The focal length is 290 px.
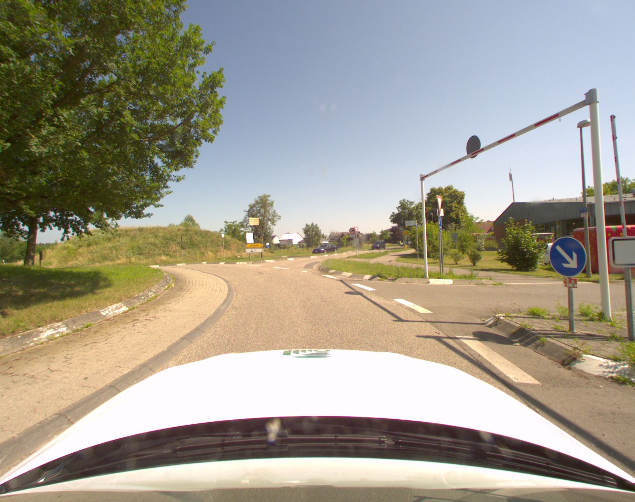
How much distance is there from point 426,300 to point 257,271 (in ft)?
32.7

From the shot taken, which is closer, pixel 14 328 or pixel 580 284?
pixel 14 328

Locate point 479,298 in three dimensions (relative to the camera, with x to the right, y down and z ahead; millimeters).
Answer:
(4044, 1166, 7658)

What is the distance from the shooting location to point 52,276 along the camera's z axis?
29.8 feet

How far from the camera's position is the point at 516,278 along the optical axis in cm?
1193

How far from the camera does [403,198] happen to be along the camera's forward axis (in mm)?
52839

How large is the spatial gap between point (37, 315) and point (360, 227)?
2524cm

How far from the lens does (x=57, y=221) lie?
50.9ft

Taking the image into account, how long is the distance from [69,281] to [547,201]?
47.7 m

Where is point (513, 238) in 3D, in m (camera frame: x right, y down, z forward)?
(10.12, -0.68, 15.71)

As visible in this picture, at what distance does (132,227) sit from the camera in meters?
37.8

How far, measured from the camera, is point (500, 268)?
1661 centimetres

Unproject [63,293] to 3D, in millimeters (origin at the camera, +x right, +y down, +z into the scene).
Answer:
(-6606, 1090, 7278)

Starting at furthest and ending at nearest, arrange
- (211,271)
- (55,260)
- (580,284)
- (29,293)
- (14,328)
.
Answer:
(55,260) → (211,271) → (580,284) → (29,293) → (14,328)

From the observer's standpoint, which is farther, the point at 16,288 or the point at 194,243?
the point at 194,243

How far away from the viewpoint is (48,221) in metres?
15.4

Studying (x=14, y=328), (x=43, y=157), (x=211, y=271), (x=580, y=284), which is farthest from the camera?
(x=211, y=271)

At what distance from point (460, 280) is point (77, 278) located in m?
13.1

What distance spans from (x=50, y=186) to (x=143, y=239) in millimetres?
31438

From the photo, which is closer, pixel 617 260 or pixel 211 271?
pixel 617 260

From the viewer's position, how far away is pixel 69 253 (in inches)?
1268

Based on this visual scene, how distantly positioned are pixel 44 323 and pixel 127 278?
239 inches

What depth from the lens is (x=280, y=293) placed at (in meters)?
8.71
